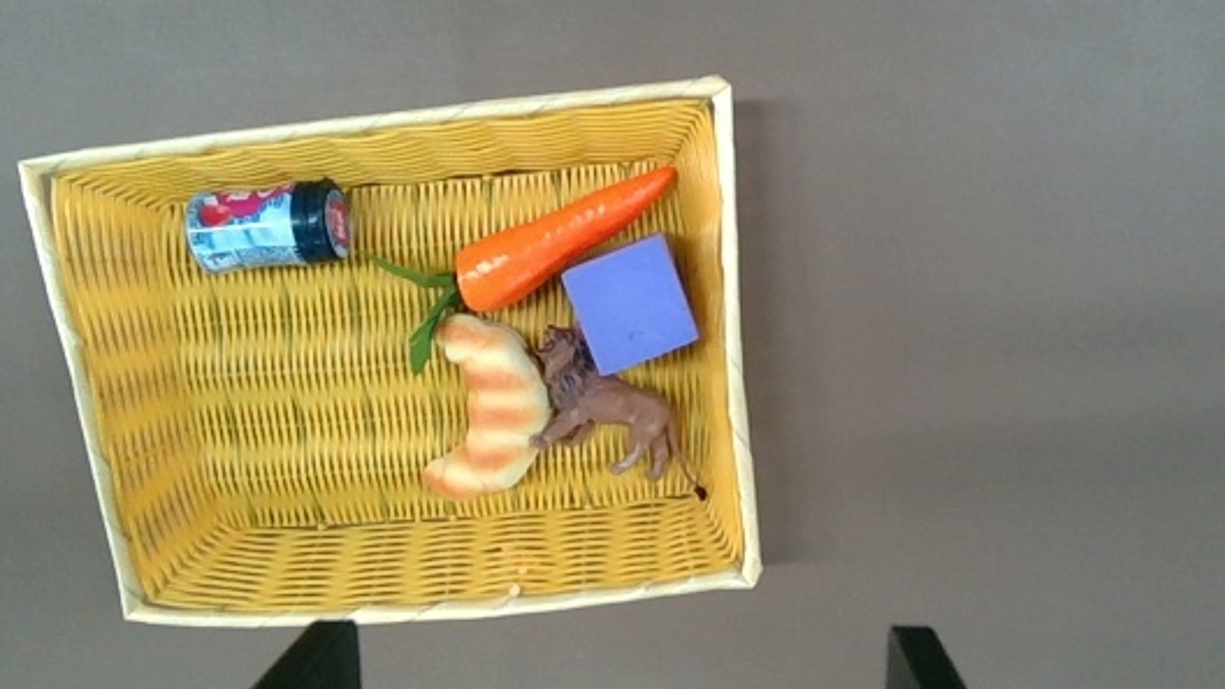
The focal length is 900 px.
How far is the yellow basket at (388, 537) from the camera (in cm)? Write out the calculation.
Real size ≈ 38.5 cm
Edge pixels: (79, 406), (741, 332)
Size in the image = √((741 - 79)² + (406 - 332)²) = 666 px
Depth = focal length × real size / size in the image = 900 × 38.5 / 666 = 52.0 cm
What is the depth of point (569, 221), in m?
0.521
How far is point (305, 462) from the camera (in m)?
0.579
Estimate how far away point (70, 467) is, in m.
0.587
